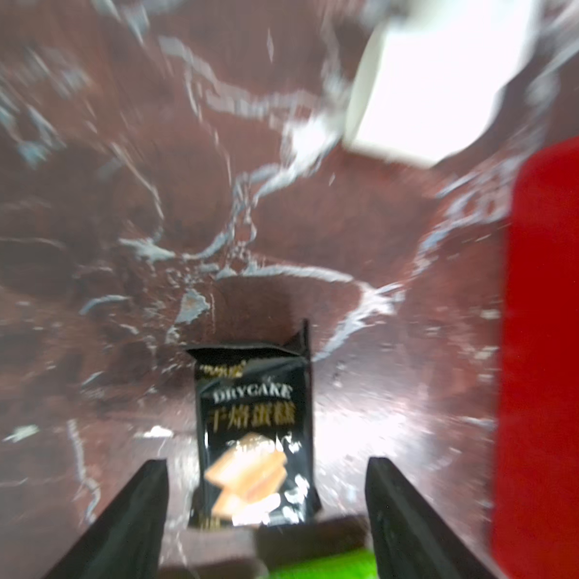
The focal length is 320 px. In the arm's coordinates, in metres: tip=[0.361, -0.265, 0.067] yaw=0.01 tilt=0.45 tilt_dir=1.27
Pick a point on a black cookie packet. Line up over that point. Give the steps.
Black cookie packet: at (252, 379)
Going straight down, the gripper lands at: (257, 437)
Gap right in the picture ≈ -0.002 m
Gap up in the picture ≈ 0.021 m
Picture right, in the arm's axes = (cos(yaw), sin(yaw)) = (cos(0.01), sin(0.01)) = (1.000, 0.010)
Picture up, in the arm's axes = (-sin(yaw), cos(yaw)) = (-0.010, 1.000)
Move = gap right · picture right + gap up · picture up = -0.002 · (1.000, 0.010) + 0.021 · (-0.010, 1.000) = (-0.002, 0.021) m
Target = tip + move = (0.361, -0.265) + (-0.002, 0.021) = (0.359, -0.244) m
Distance to move = √((-0.002)² + 0.021²) = 0.021 m
Lined up to begin with (within 0.02 m)? 0.021 ≥ 0.02, so no
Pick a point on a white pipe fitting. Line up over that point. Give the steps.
White pipe fitting: at (442, 59)
Going straight down, the gripper lands at: (257, 437)
Gap right in the picture ≈ 0.050 m
Gap up in the picture ≈ 0.112 m
Picture right, in the arm's axes = (cos(yaw), sin(yaw)) = (cos(0.01), sin(0.01)) = (1.000, 0.010)
Picture up, in the arm's axes = (-sin(yaw), cos(yaw)) = (-0.010, 1.000)
Move = gap right · picture right + gap up · picture up = 0.050 · (1.000, 0.010) + 0.112 · (-0.010, 1.000) = (0.049, 0.113) m
Target = tip + move = (0.361, -0.265) + (0.049, 0.113) = (0.410, -0.152) m
Distance to move = √(0.049² + 0.113²) = 0.123 m
Lined up to begin with (within 0.02 m)? 0.123 ≥ 0.02, so no
